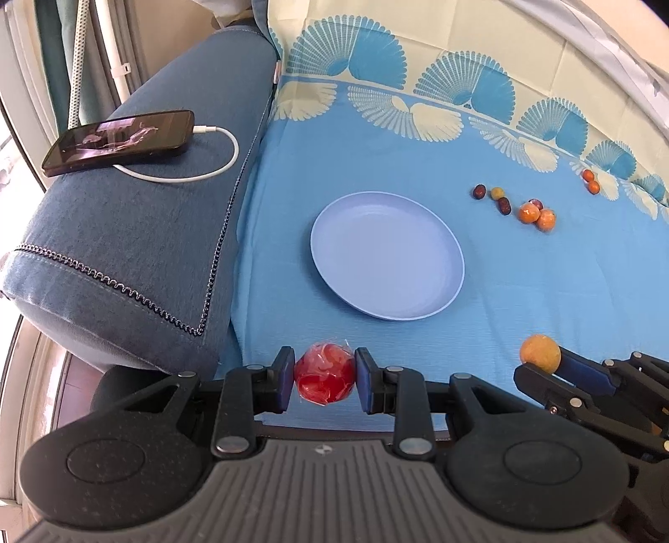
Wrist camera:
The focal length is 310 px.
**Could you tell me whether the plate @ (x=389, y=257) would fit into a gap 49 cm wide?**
Yes.

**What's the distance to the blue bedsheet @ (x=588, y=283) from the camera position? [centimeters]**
About 41.6 cm.

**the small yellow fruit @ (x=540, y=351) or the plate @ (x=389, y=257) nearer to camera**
The small yellow fruit.

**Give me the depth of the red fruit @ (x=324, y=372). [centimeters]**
About 13.2 cm.

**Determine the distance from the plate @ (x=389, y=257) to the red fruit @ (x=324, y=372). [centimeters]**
About 28.3 cm.

